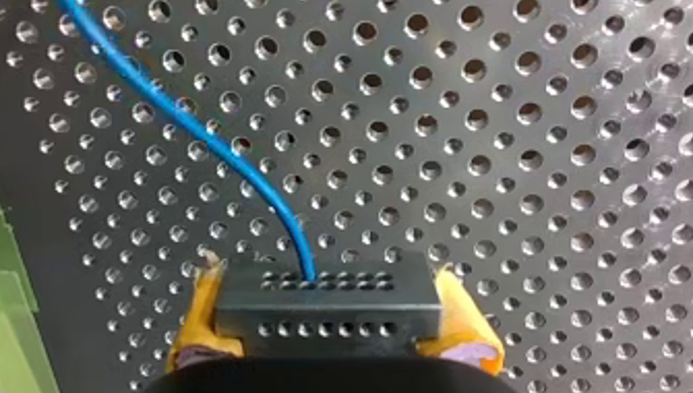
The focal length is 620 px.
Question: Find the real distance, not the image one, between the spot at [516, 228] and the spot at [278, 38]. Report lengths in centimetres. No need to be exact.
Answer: It comes to 13 cm.

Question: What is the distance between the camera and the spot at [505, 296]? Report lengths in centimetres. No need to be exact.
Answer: I'd estimate 29 cm.

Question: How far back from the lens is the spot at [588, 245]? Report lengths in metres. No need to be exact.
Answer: Roughly 0.28 m from the viewpoint.

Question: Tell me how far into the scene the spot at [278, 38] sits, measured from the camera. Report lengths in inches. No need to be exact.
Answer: Roughly 10 in.

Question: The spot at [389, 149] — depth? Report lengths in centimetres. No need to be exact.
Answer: Approximately 26 cm.

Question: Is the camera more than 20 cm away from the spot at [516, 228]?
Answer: Yes.

